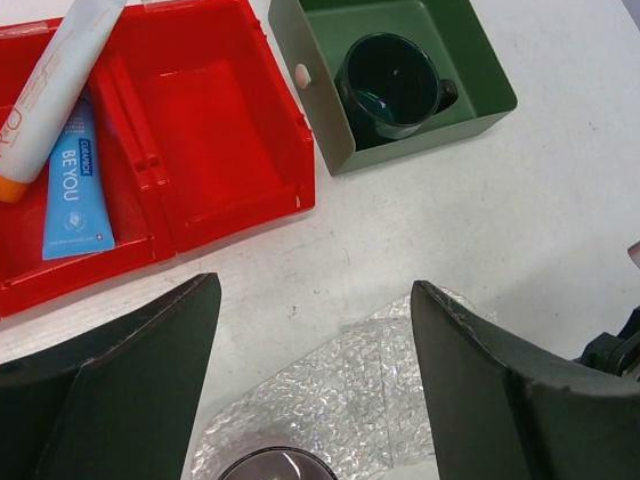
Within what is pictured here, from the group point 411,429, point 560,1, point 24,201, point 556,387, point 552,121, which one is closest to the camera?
point 556,387

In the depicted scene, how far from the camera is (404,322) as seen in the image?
0.409m

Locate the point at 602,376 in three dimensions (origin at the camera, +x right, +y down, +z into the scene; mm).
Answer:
(46, 22, 72)

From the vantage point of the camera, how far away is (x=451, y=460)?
0.322 feet

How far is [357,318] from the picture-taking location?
398 millimetres

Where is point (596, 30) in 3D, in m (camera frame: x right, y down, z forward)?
(0.377, -0.286, 0.595)

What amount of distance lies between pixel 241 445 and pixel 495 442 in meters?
0.311

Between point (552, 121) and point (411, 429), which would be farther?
point (552, 121)

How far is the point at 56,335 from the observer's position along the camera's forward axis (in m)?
0.331

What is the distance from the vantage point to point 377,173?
0.441 metres

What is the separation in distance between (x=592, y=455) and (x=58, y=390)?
2.78 inches

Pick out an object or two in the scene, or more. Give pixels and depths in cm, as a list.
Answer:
- dark green cup (394,78): 41.4 cm

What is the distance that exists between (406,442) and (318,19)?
420 millimetres

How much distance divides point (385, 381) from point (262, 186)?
0.665ft

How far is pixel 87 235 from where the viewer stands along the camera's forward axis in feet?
1.026

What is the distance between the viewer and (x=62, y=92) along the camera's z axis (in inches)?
11.92

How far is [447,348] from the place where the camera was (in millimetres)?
101

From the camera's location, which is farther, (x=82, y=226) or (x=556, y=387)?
(x=82, y=226)
